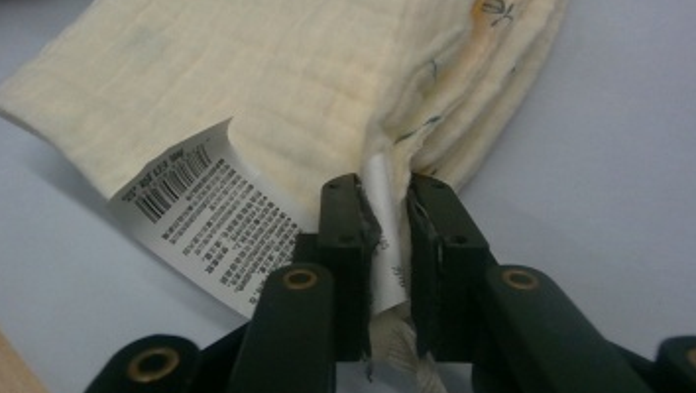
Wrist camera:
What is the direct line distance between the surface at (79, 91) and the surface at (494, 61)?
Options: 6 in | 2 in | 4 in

6 in

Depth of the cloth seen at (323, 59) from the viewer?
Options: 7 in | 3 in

7 in

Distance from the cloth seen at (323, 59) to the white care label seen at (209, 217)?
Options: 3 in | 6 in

3 in

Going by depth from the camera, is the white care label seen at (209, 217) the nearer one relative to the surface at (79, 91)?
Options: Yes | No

Yes

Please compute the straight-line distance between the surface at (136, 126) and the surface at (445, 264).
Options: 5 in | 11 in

5 in

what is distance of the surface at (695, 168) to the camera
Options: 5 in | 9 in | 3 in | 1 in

5 in

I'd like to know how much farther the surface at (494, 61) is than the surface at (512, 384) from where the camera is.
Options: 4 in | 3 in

3 in

